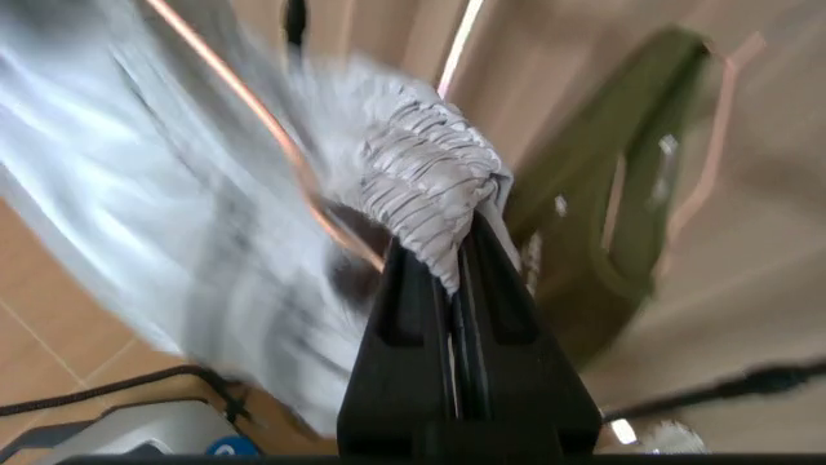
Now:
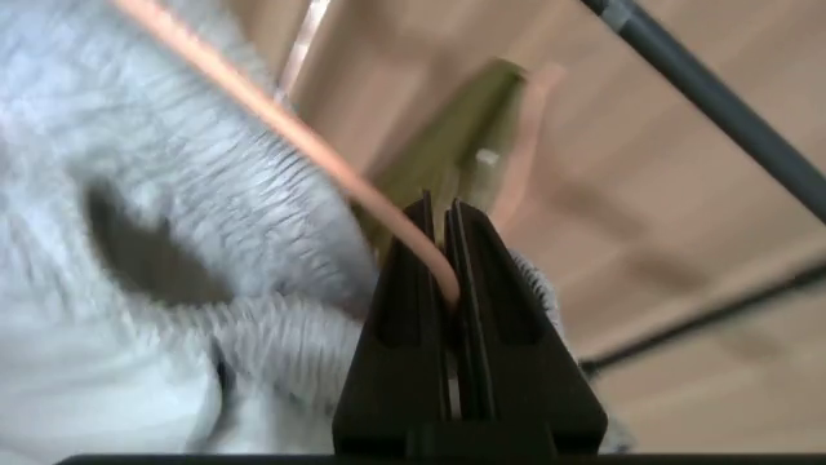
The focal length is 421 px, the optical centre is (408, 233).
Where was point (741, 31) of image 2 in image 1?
out of view
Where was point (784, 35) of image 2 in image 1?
out of view
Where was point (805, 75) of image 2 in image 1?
out of view
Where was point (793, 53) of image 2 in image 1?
out of view
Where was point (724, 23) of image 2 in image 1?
out of view
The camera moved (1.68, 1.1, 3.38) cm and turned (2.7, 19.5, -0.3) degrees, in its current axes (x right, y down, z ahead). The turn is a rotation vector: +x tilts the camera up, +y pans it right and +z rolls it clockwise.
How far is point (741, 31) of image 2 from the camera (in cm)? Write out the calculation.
Same point in image 1: out of view, so can't triangulate
Estimated depth ≈ 46.2 cm
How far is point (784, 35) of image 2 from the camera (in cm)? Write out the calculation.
Same point in image 1: out of view, so can't triangulate
Estimated depth ≈ 45.4 cm
